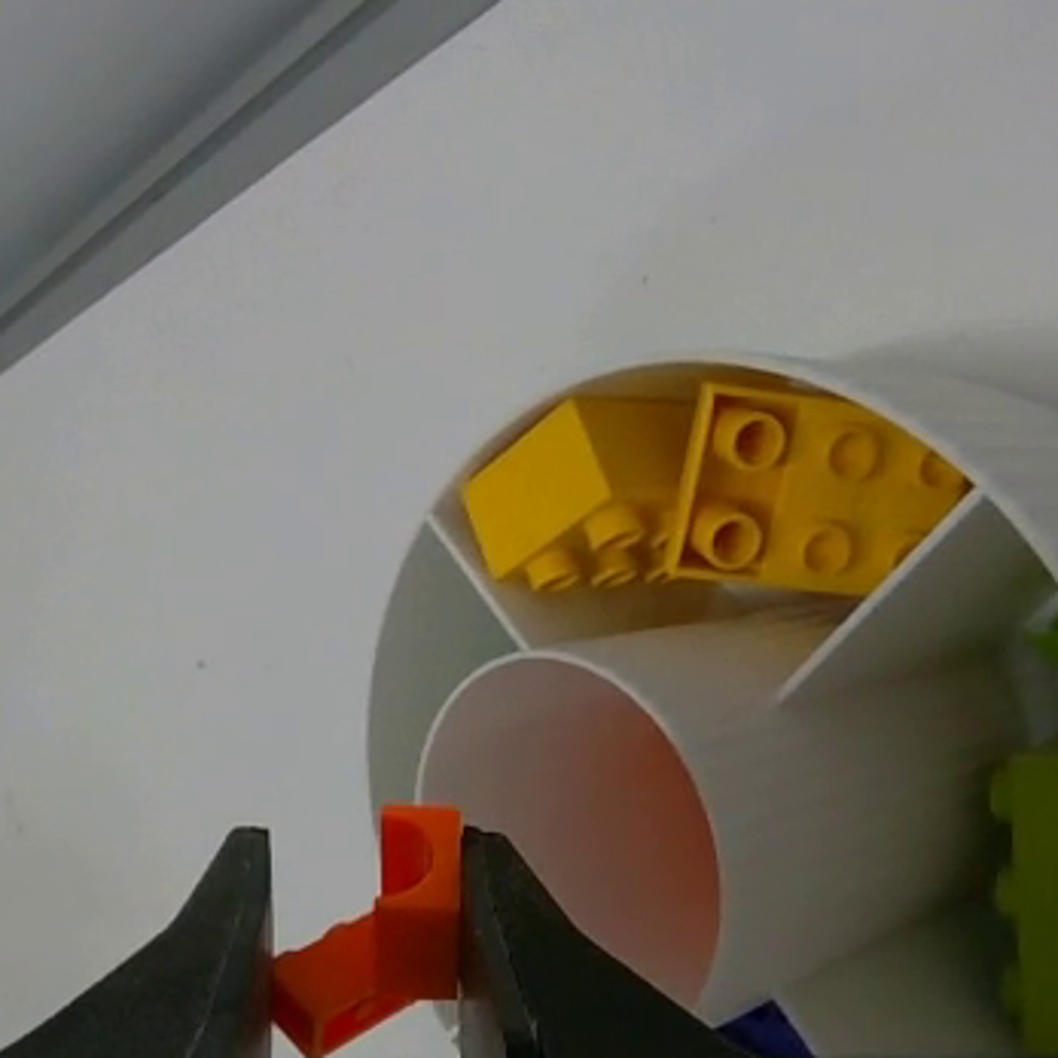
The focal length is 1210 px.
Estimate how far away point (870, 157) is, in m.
0.246
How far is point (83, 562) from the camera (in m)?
0.546
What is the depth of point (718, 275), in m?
0.277
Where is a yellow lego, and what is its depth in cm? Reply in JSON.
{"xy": [571, 504], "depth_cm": 20.2}
